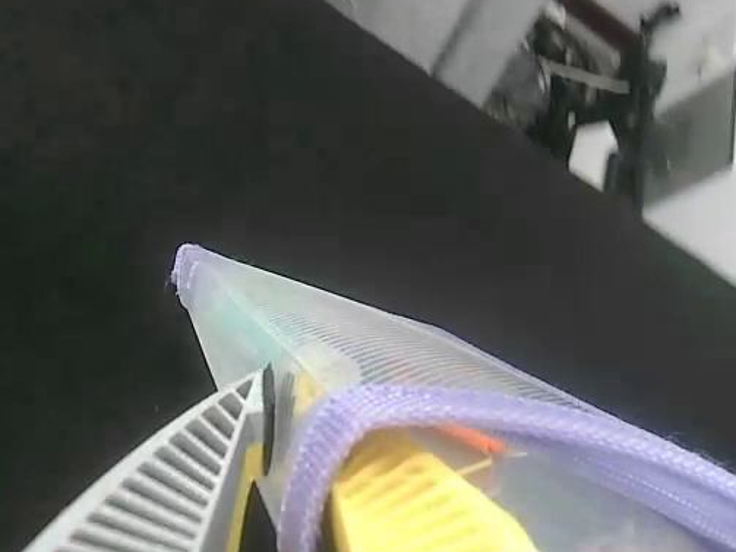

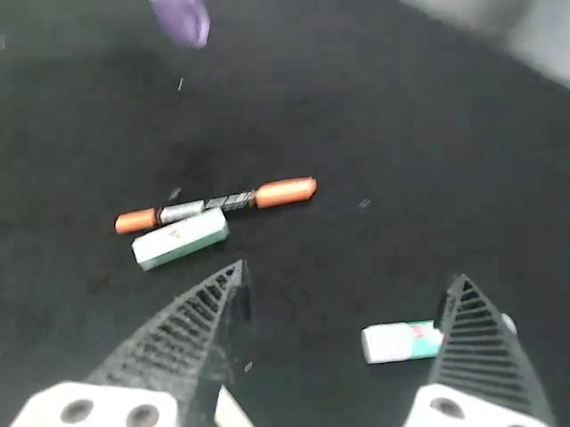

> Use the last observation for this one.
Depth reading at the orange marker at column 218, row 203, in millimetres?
The depth of the orange marker at column 218, row 203 is 293 mm.
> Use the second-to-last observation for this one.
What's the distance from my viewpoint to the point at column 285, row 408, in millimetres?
Measured from the camera, the point at column 285, row 408 is 132 mm away.
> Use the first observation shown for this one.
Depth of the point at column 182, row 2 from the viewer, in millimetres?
Looking through the camera, the point at column 182, row 2 is about 397 mm away.
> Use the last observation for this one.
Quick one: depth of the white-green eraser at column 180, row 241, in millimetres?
The white-green eraser at column 180, row 241 lies at roughly 270 mm from the camera.
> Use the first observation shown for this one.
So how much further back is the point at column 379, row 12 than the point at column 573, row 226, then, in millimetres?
The distance from the camera to the point at column 379, row 12 minus the distance to the point at column 573, row 226 comes out to 145 mm.
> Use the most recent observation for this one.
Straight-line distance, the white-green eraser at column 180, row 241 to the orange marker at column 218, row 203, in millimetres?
The white-green eraser at column 180, row 241 and the orange marker at column 218, row 203 sit about 41 mm from each other.
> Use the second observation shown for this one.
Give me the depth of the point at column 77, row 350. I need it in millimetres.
In camera coordinates, the point at column 77, row 350 has a depth of 250 mm.
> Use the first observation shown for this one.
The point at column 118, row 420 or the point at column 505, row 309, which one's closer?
Checking the point at column 505, row 309 against the point at column 118, row 420, the one with less depth is the point at column 118, row 420.
